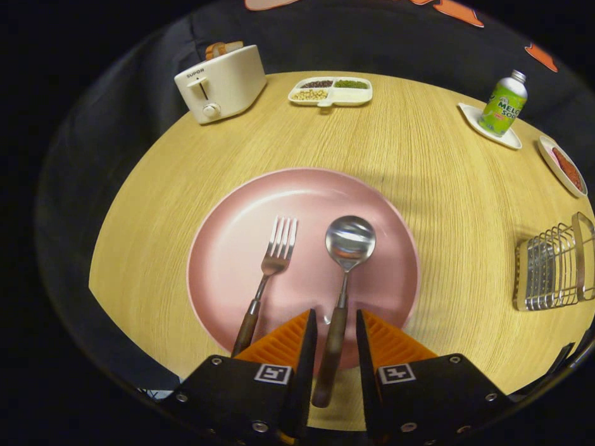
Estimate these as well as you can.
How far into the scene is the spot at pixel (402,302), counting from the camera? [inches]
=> 5.7 inches.
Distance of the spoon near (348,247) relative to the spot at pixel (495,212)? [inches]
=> 8.1 inches.
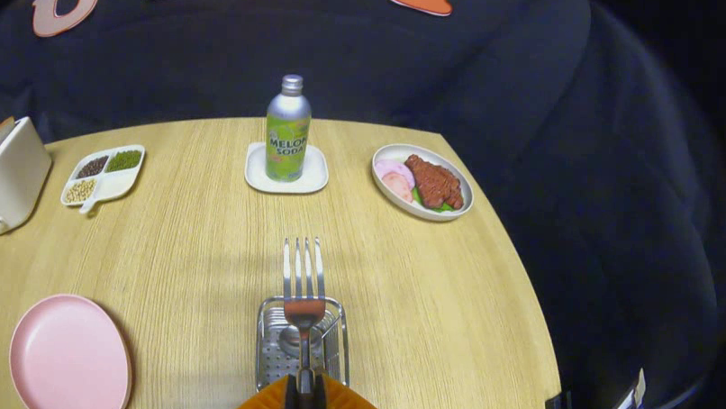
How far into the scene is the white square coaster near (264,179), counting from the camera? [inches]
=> 18.2 inches.
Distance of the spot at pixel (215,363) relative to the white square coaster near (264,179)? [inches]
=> 12.9 inches.
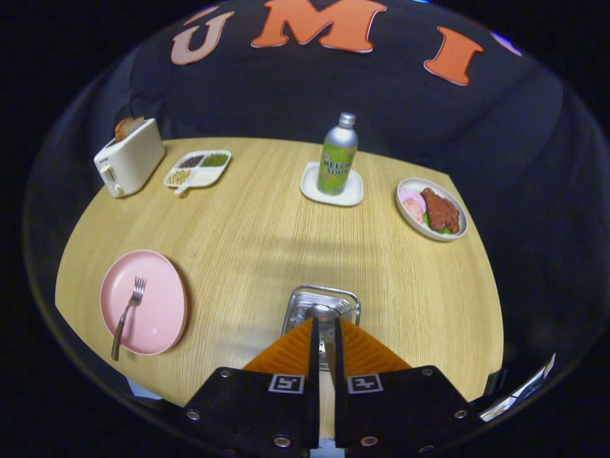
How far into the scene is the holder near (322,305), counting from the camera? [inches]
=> 10.9 inches.
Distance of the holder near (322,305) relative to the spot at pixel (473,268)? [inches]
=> 13.2 inches.
